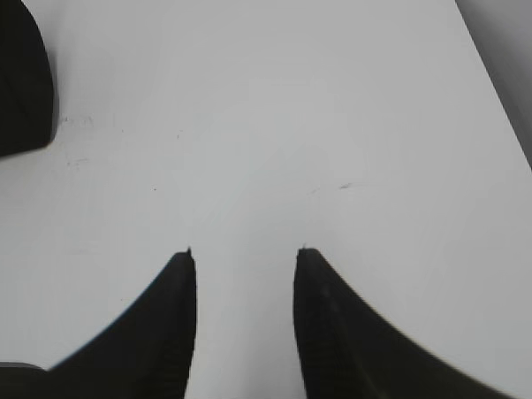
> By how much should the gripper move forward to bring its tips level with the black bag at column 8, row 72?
approximately 27.8 centimetres
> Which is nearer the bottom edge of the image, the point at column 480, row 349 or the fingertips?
the point at column 480, row 349
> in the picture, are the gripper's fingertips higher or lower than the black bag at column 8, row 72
lower
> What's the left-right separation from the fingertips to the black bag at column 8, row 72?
19.2 centimetres left
